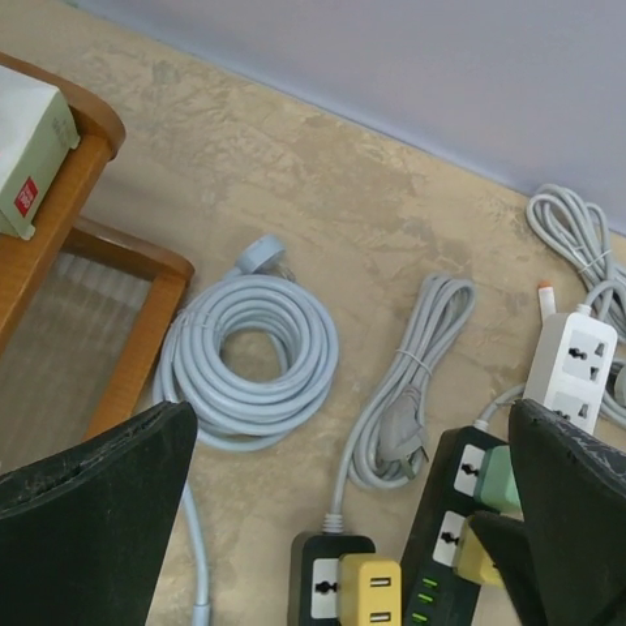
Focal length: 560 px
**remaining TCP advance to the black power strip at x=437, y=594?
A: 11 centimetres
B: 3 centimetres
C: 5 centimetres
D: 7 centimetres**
B

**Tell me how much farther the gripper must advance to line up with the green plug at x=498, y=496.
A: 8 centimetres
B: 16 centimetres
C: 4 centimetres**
A

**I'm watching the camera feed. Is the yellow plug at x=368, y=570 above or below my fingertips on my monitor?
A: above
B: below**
B

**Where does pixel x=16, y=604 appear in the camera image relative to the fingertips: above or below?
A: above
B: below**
B

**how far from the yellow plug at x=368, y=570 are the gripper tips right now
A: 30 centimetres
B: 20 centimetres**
B

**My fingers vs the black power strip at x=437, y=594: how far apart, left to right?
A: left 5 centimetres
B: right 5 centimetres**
B

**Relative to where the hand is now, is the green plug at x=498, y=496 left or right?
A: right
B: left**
A

